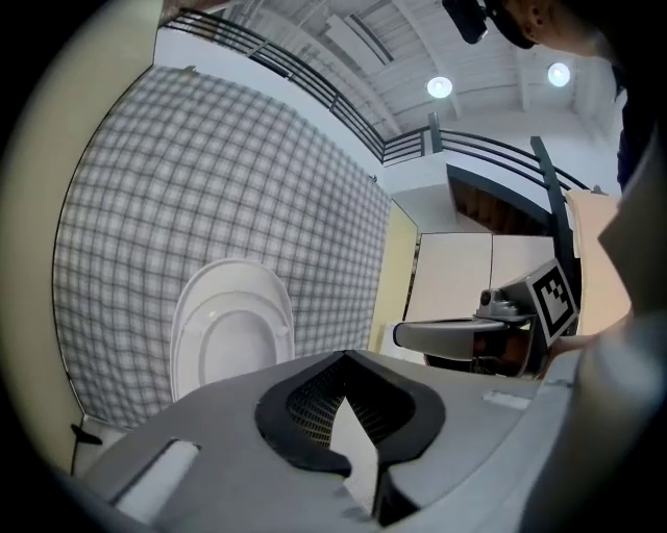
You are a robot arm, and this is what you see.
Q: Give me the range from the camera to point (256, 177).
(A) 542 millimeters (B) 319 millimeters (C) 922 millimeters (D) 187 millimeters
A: A
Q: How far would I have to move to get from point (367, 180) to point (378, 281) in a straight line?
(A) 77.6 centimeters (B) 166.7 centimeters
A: A
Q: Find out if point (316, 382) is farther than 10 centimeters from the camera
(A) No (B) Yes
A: A
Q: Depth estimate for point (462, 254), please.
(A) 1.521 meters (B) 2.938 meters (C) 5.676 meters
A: A
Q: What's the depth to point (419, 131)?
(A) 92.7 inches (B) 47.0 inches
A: A
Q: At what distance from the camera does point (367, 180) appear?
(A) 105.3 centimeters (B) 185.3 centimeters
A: A
